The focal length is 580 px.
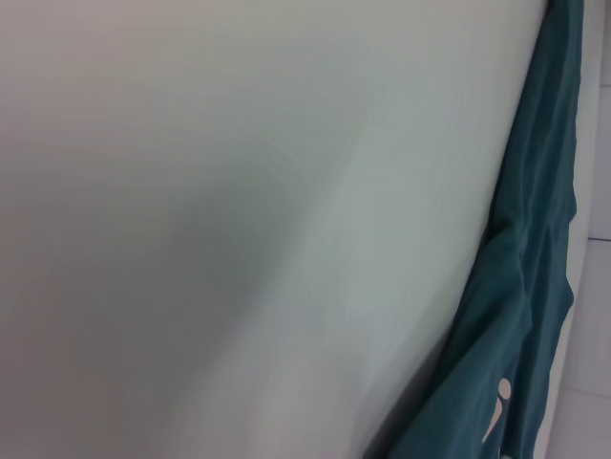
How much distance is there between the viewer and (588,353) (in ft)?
3.757

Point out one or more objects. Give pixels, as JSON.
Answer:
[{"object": "shirt", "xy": [535, 288]}]

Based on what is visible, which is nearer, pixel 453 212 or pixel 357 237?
pixel 357 237

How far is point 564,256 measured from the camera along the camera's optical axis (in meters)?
0.783

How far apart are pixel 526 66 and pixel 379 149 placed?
10.36 inches

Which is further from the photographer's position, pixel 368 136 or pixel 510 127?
pixel 510 127

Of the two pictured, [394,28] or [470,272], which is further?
[470,272]

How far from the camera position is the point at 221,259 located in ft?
0.383

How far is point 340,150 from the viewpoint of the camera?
15.2cm

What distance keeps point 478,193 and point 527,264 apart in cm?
16.6

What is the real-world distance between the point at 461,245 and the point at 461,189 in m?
0.030

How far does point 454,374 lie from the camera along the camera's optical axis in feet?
0.766

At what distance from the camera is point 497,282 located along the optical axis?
0.996ft

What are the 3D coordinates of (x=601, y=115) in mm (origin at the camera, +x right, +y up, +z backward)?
(575, 225, -1116)

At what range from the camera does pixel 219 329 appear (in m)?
0.120

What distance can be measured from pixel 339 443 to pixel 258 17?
4.85 inches

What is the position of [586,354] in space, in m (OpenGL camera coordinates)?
(0.560, -0.235, -1.145)

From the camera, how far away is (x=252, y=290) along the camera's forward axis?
0.125 m
